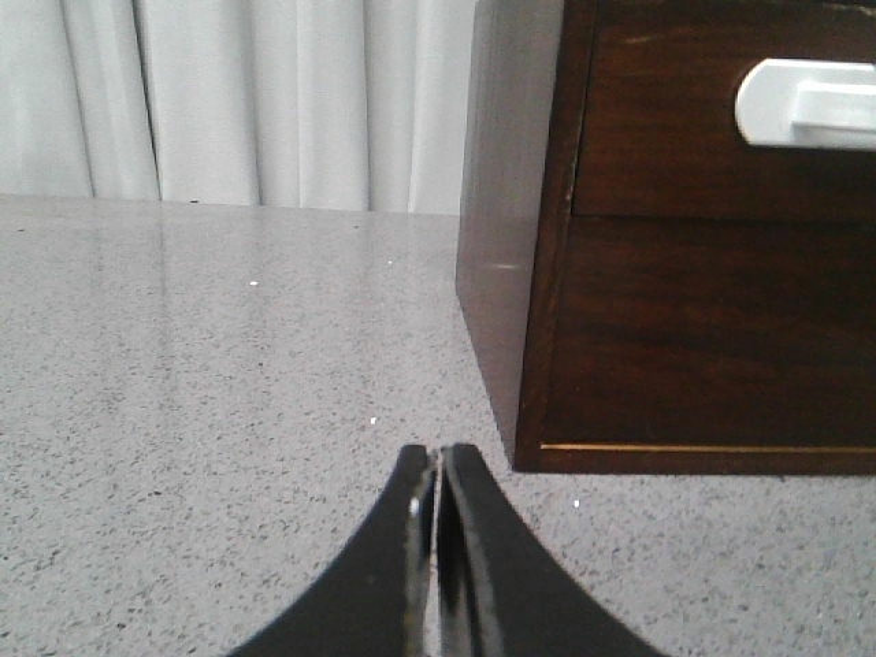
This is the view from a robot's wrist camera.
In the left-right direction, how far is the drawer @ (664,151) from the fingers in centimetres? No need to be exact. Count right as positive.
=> 9
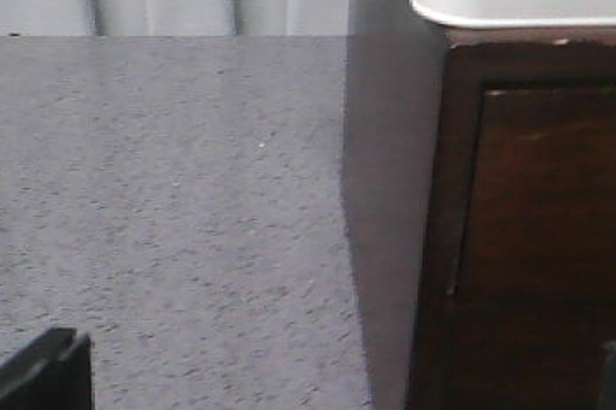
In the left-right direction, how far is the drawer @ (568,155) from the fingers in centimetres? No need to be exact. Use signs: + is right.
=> 7
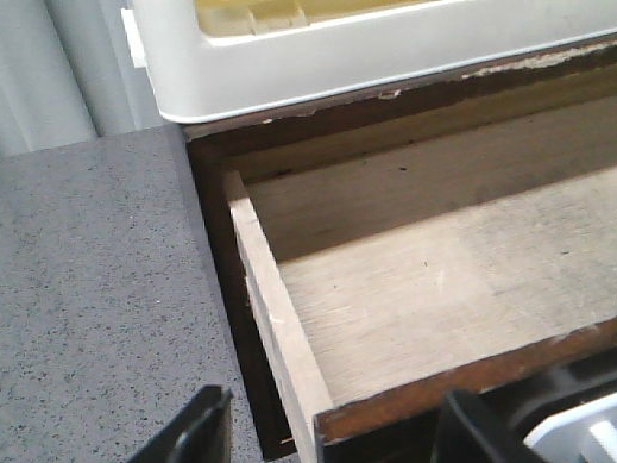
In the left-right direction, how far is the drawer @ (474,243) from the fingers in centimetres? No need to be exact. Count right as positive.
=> 8
